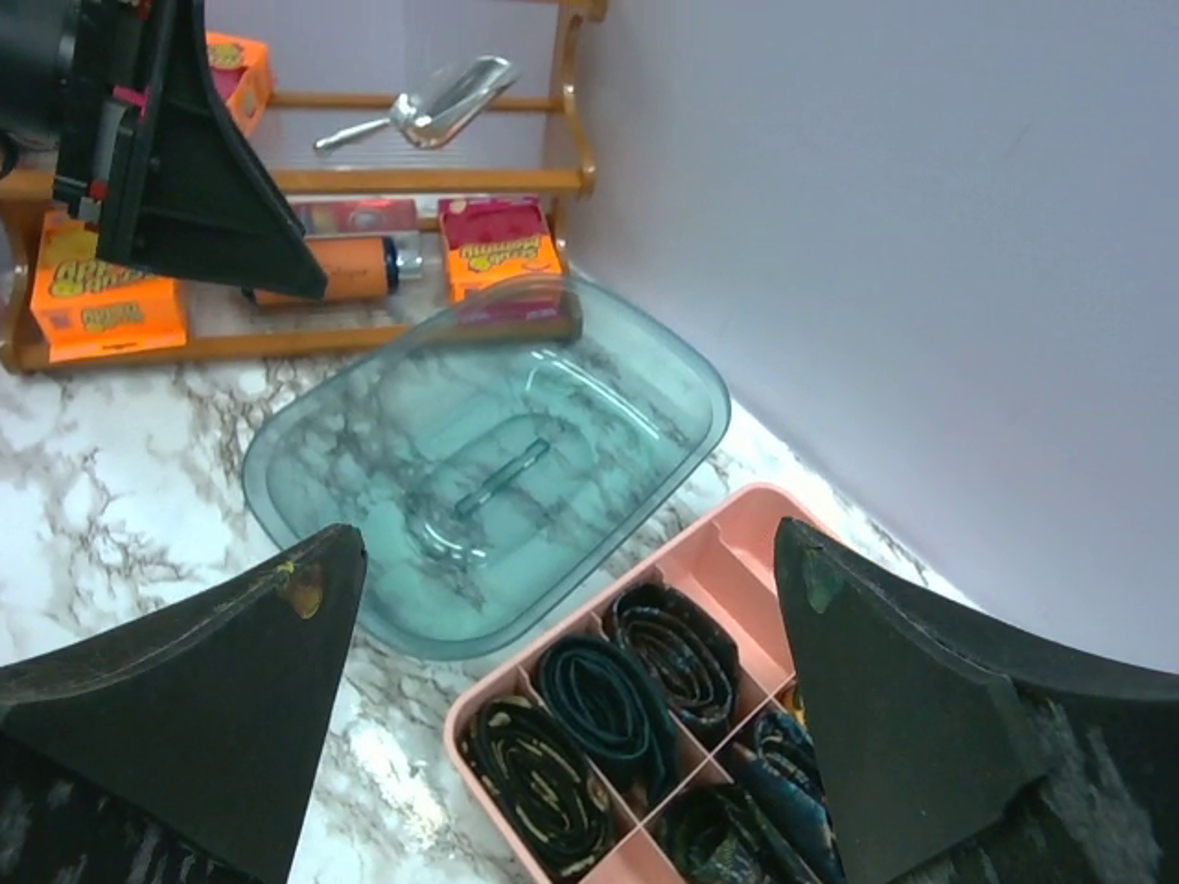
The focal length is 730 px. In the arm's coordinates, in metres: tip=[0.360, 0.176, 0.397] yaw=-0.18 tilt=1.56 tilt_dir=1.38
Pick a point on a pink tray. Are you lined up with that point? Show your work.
Pink tray: at (719, 562)
Going straight down, the gripper lands at: (478, 869)
Offset right in the picture ≈ 0.160 m
Offset up in the picture ≈ 0.196 m
Picture right, in the arm's axes = (cos(yaw), sin(yaw)) = (cos(-0.18), sin(-0.18)) = (0.984, -0.179)
Picture up, in the arm's axes = (-sin(yaw), cos(yaw)) = (0.179, 0.984)
Move = offset right × picture right + offset up × picture up = 0.160 × (0.984, -0.179) + 0.196 × (0.179, 0.984) = (0.193, 0.164) m
New position = tip + move = (0.360, 0.176) + (0.193, 0.164) = (0.553, 0.340) m
Distance to move = √(0.193² + 0.164²) = 0.253 m
Lined up (within 0.02 m)? 0.253 ≥ 0.02, so no
